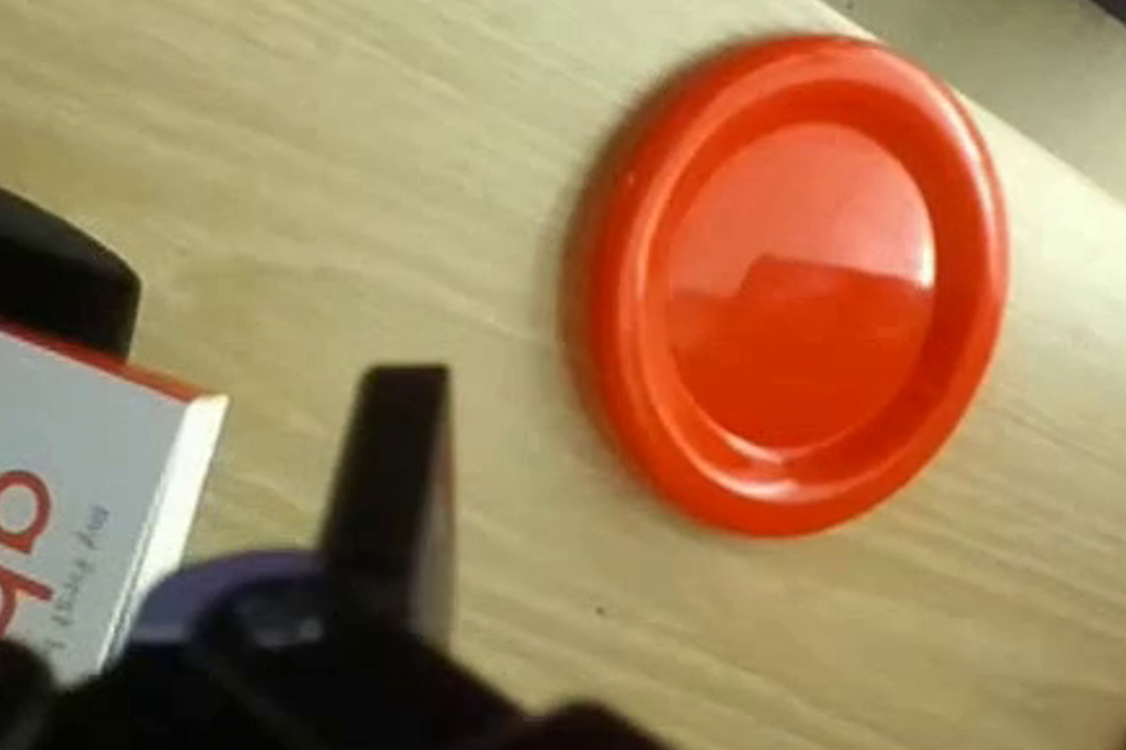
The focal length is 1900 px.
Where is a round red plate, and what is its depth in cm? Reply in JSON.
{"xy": [795, 253], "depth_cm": 51.1}
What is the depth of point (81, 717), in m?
0.11
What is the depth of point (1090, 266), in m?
0.57
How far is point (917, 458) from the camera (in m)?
0.53
